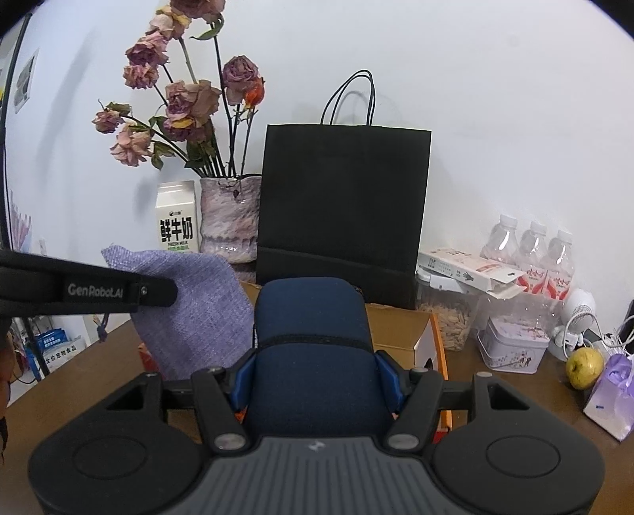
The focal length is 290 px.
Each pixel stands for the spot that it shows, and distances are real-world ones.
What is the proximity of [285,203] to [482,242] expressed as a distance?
34.3 cm

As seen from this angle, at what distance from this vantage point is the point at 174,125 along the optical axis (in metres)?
0.33

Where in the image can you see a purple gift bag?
(612,392)

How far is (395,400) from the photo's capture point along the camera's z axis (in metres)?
0.10

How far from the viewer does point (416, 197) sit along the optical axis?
0.36 meters

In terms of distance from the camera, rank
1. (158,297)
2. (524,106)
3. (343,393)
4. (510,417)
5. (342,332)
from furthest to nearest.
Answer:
(524,106) → (158,297) → (342,332) → (343,393) → (510,417)

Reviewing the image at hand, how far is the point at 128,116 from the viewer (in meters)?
0.41

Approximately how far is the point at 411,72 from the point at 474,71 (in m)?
0.11

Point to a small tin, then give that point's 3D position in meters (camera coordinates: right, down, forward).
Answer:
(513,349), at (0.296, 0.094, 0.366)

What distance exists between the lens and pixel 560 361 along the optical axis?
1.286ft

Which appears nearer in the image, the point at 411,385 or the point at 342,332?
the point at 411,385

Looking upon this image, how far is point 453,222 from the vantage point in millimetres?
465

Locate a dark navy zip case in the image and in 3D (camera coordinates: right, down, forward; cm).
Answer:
(313,337), at (-0.2, 2.3, 13.0)

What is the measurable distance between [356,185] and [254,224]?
18.5 centimetres

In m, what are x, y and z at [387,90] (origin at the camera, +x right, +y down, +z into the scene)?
(0.120, -0.335, 0.413)

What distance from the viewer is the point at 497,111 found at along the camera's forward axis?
1.192ft

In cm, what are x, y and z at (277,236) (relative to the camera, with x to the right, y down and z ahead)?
(-6.1, -7.9, 45.6)

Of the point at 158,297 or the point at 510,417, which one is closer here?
the point at 510,417

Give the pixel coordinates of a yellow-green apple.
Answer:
(585,369)

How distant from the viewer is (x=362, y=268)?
423 millimetres

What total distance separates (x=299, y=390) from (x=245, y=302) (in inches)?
5.89
